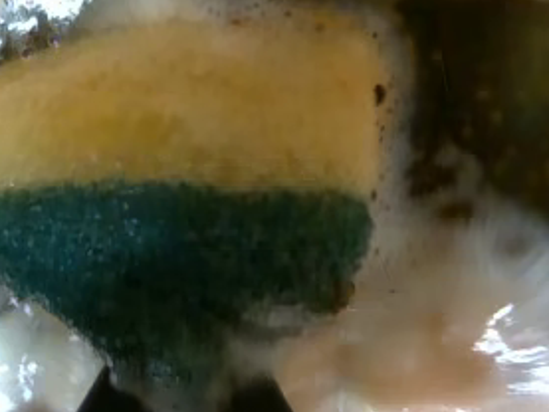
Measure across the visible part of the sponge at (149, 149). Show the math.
Real size ≈ 4.2 cm
Edge pixels: (145, 27), (158, 371)
Size in pixels = sqrt((158 - 145)^2 + (371 - 27)^2) = 344 px
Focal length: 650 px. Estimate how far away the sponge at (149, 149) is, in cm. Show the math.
Distance from the camera = focal length * real size / size in pixels = 650 * 4.2 / 344 = 7.9 cm
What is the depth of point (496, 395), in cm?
9.2
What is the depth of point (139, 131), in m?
0.075
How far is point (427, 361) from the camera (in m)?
0.091
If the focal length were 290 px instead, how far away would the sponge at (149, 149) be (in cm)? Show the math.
Distance from the camera = focal length * real size / size in pixels = 290 * 4.2 / 344 = 3.5 cm
